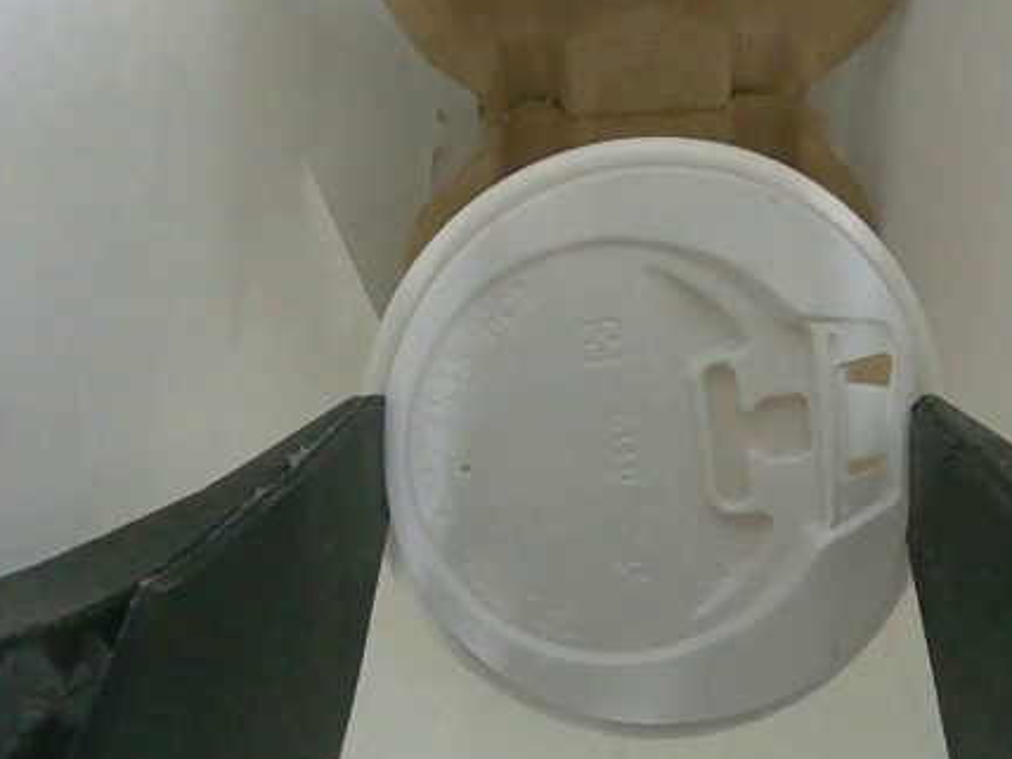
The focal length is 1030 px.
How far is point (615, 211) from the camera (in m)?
0.14
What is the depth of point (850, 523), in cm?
14.2
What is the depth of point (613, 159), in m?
0.14
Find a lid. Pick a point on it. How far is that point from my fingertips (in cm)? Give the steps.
Where the fingertips would meet: at (645, 417), depth ≈ 14.9 cm
Lid: at (651, 367), depth ≈ 14.2 cm
Forward = object depth - fingertip depth = 14.2 - 14.9 = -0.7 cm
Right of the fingertips ≈ 0.1 cm
Down from the fingertips ≈ -0.8 cm
Distance = √(forward² + right² + down²) = √((-0.7)² + 0.1² + (-0.8)²) = 1.1 cm
